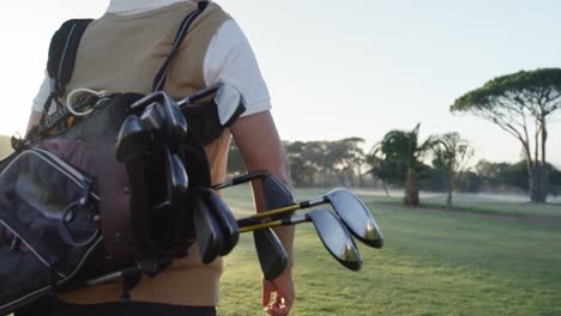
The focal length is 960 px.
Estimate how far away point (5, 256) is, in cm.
172.2
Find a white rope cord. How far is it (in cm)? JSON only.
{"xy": [83, 92], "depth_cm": 188.9}
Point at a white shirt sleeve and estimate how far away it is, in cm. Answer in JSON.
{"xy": [236, 67], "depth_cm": 184.2}
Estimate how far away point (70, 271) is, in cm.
169.8
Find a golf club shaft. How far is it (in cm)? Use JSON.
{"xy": [275, 223], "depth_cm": 171.6}
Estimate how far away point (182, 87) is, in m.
1.853
